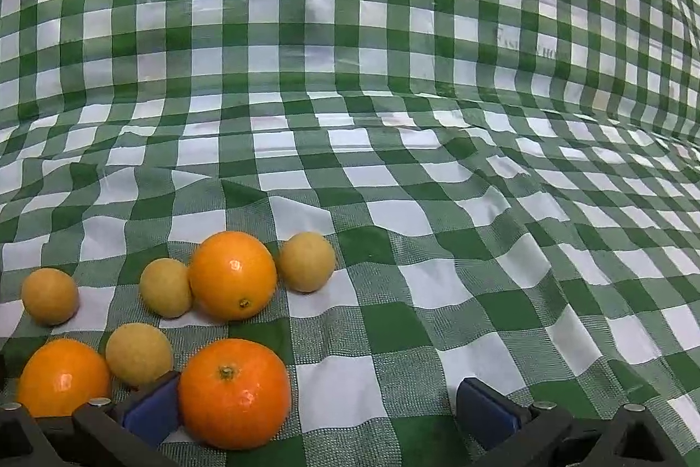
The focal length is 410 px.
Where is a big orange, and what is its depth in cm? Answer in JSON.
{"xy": [235, 393], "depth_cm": 11.9}
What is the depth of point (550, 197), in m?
0.261
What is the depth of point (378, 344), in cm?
16.8
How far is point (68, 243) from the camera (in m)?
0.214
